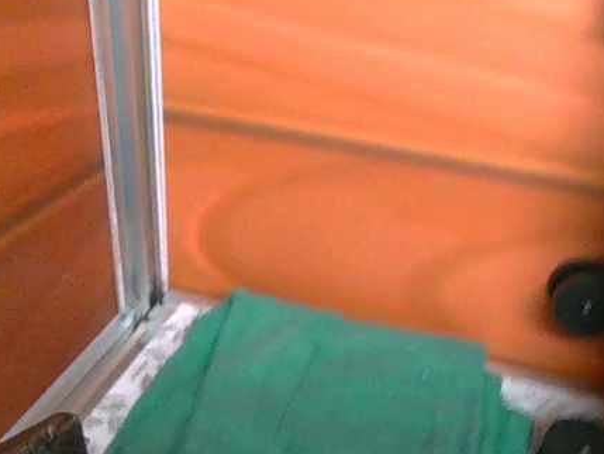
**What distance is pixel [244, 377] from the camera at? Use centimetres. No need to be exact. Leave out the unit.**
43

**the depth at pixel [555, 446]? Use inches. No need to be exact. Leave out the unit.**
14

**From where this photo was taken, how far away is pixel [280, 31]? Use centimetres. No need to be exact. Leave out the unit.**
45

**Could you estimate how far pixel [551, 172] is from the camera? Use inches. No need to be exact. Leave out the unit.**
18

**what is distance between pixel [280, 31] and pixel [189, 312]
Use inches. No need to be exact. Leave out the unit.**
11

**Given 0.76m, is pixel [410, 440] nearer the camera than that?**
Yes

